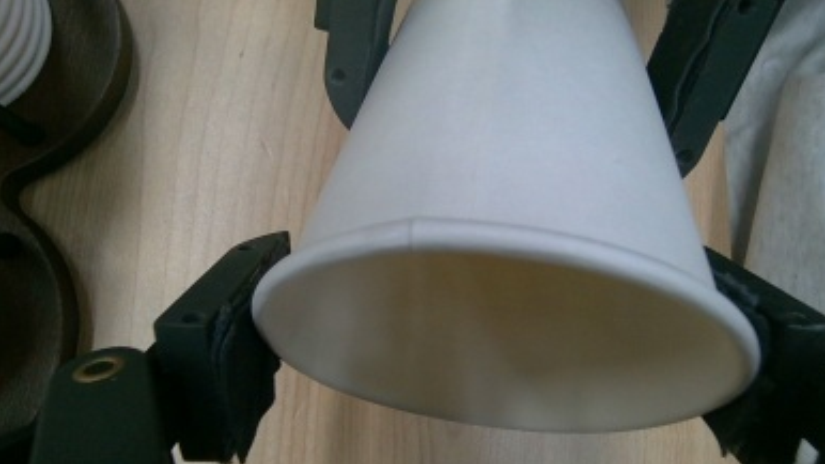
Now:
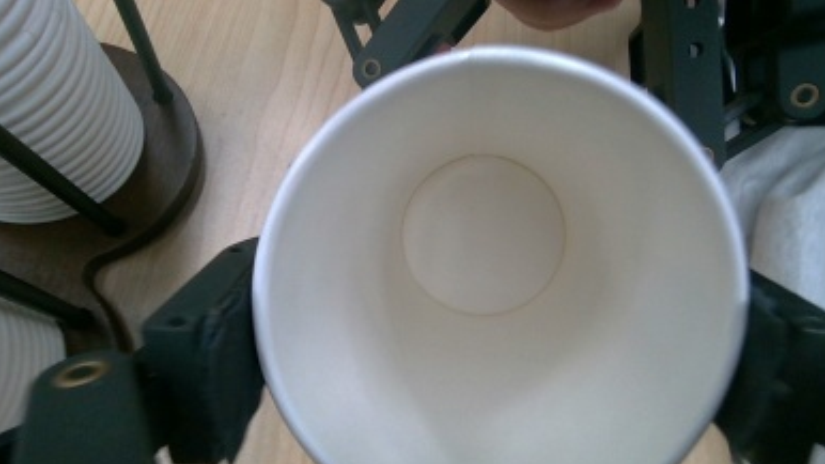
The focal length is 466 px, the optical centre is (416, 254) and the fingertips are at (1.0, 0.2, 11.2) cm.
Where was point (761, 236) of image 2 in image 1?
[784, 122]
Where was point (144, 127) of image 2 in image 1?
[51, 12]
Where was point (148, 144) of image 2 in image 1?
[58, 31]
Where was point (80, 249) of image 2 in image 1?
out of view
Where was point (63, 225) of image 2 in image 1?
out of view
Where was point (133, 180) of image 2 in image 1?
[45, 76]
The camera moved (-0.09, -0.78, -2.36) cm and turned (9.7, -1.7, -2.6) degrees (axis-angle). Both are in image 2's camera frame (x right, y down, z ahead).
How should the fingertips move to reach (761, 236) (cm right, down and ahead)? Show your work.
Match in image 1: (784, 122)
Lens distortion: small
Without the rotation = (784, 122) rotated by (-9.7, 1.7, 2.6) degrees = (799, 219)
Parallax in x = 799 − 761 = 38 px
Pixels from centre = 799 − 416 = 383 px
Depth = (focal length × move right − pixels from centre × move ahead) / parallax = (466 × (-0.09) − 383 × (-2.36)) / 38 = (-41.94 − (-903.88)) / 38 = 861.94 / 38 = 22.7 cm
Right of the camera ≈ 17.0 cm
Down from the camera ≈ -0.9 cm
From the fingertips = (right, down, depth) − fingertips = (17.0, -0.9, 22.7) − (1.0, 0.2, 11.2) = (16.0, -1.1, 11.5) cm
Between the fingers? no
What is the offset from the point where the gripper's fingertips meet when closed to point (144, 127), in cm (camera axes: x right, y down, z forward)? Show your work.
Match in image 1: (51, 12)
Lens distortion: small
Without the rotation = (51, 12) rotated by (-9.7, 1.7, 2.6) degrees = (106, 95)
Parallax in x = 106 − 144 = -38 px
Pixels from centre = 106 − 416 = -310 px
Depth = (focal length × move right − pixels from centre × move ahead) / parallax = (466 × (-0.09) − (-310) × (-2.36)) / (-38) = (-41.94 − 731.6) / (-38) = -773.54 / (-38) = 20.4 cm
Right of the camera ≈ -12.1 cm
Down from the camera ≈ -5.6 cm
From the fingertips = (right, down, depth) − fingertips = (-12.1, -5.6, 20.4) − (1.0, 0.2, 11.2) = (-13.1, -5.8, 9.2) cm
Between the fingers? no
